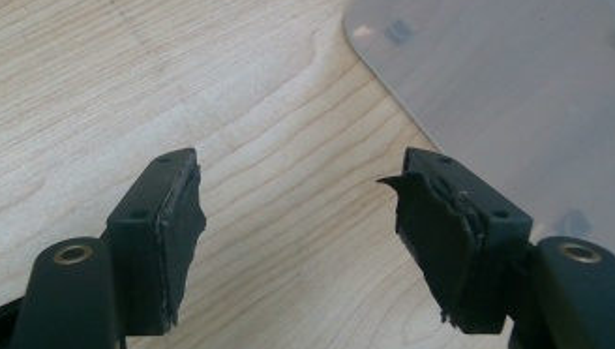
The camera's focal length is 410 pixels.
**Judging from the image, how far is the surface at <366, 295> from the surface at <510, 269>? (in cm) Round it. Number only.**
9

**Has the surface at <179, 179> got more than 20 cm of space between it and the camera?**
No

**How far off is the surface at <179, 179> from the surface at <413, 45>? (in cm) Round it. Number only.**
15

